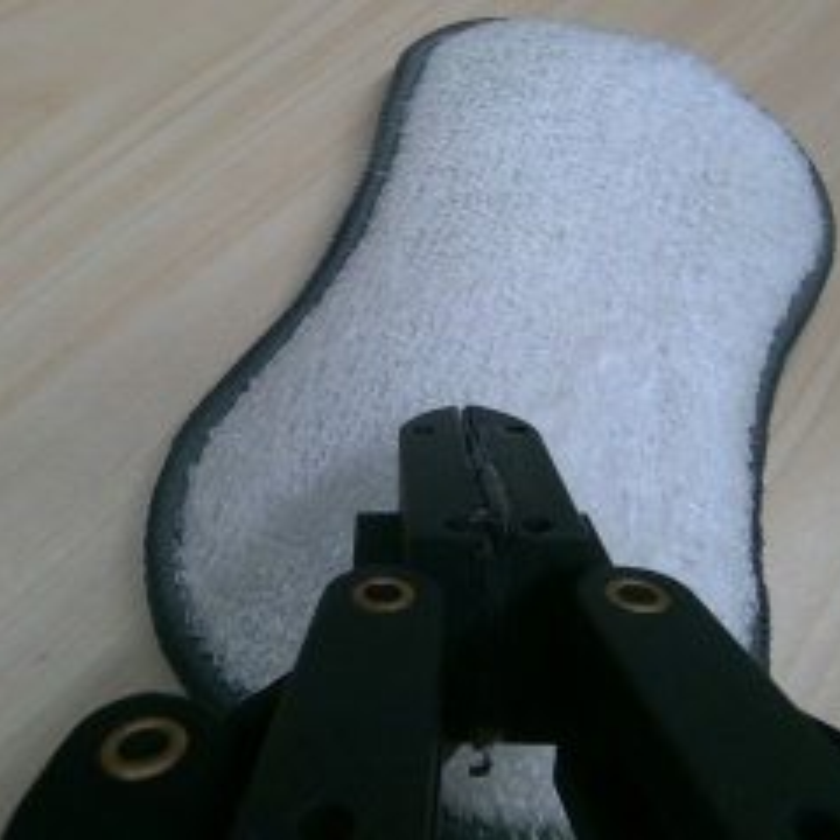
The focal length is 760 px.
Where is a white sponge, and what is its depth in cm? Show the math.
Location: (568, 281)
Endpoints: (261, 341), (765, 424)
Span in the image = √((765 - 261)² + (424 - 341)²) = 511 px
Actual span ≈ 9.9 cm
Distance = focal length · actual span / span in the image = 760 · 9.9 / 511 = 14.7 cm
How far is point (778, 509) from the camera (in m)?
0.146
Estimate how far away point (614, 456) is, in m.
0.139
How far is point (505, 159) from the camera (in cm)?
16.4
